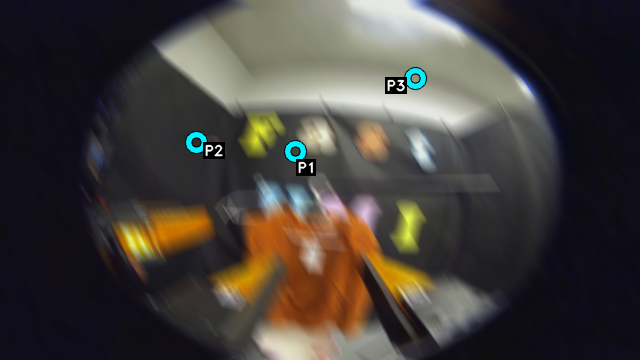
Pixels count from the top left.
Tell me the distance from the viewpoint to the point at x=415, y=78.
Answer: 160.0 cm
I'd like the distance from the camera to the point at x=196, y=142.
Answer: 86.2 cm
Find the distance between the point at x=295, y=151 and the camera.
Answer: 105.6 cm
